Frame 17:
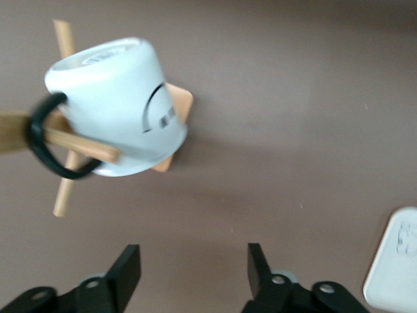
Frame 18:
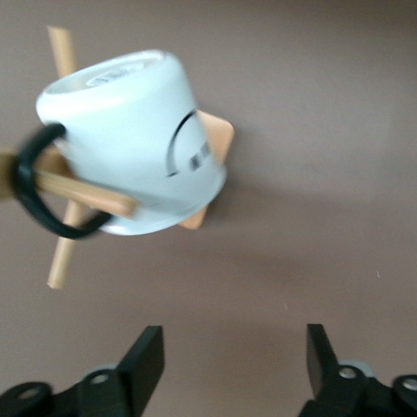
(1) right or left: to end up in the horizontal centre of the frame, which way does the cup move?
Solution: Right.
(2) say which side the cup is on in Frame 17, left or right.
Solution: Left.
